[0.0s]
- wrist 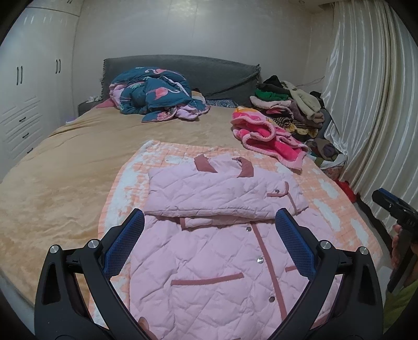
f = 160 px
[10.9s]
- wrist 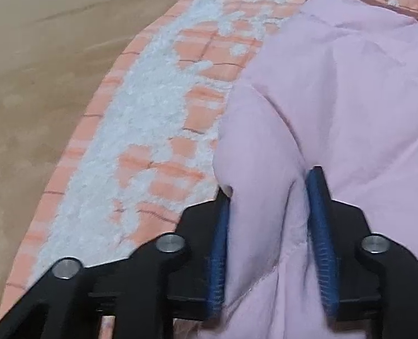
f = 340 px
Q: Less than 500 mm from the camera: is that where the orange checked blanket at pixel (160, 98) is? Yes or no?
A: yes
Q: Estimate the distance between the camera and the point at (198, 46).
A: I'd estimate 306 mm.
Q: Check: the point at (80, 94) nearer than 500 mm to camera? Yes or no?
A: yes
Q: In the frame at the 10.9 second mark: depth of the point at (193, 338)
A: Somewhere near 90 mm.
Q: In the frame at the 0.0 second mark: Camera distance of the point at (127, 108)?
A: About 1274 mm from the camera.
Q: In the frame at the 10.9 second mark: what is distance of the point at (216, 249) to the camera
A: The depth is 86 mm.
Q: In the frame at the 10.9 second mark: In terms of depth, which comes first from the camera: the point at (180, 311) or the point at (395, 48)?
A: It looks like the point at (180, 311) is nearer.
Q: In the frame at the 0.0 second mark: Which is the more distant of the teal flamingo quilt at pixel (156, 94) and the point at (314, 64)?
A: My answer is the point at (314, 64).
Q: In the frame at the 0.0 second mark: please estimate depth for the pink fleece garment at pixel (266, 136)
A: Approximately 870 mm.
